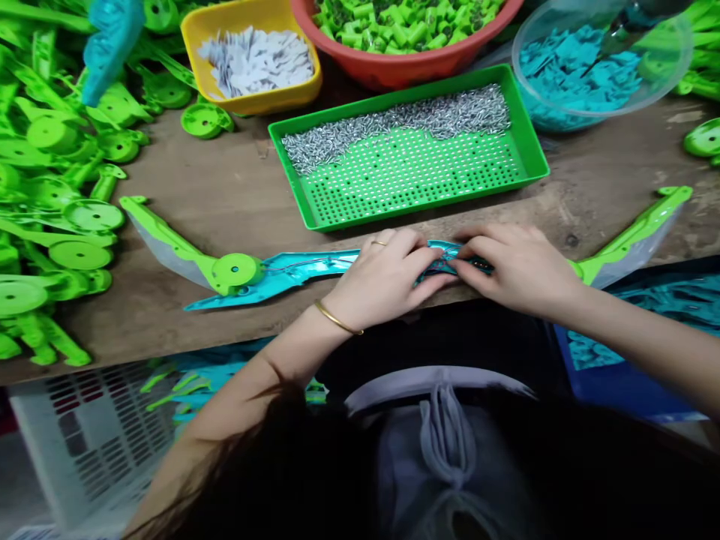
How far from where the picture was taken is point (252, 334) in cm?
30.5

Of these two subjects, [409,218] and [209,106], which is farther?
[209,106]

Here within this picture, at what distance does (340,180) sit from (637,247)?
0.316 m

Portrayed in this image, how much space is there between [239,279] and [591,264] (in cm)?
35.6

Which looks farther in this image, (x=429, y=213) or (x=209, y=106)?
(x=209, y=106)

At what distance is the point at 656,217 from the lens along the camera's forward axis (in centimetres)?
21.1

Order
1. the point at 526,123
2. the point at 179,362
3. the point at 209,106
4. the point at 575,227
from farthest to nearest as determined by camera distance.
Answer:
the point at 179,362, the point at 209,106, the point at 575,227, the point at 526,123

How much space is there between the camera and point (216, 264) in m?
0.276

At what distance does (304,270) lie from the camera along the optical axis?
0.275 meters

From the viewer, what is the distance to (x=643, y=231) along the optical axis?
8.30 inches

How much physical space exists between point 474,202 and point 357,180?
132mm

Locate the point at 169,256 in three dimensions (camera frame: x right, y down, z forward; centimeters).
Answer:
(-20.6, -1.9, 29.2)

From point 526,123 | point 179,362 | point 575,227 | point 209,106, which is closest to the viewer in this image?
point 526,123

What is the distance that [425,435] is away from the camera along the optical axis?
0.617ft

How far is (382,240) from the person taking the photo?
21.3cm

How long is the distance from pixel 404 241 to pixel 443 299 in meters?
0.110

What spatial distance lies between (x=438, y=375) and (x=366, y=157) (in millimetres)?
351

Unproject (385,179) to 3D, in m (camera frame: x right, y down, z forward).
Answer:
(0.028, -0.129, 0.259)

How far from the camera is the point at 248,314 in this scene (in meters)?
0.303

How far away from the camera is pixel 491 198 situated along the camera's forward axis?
251mm

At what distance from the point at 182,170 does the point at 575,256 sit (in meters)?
0.468

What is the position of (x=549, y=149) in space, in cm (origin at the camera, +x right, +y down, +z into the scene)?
(19.8, -16.7, 23.1)

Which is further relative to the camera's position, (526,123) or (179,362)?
(179,362)
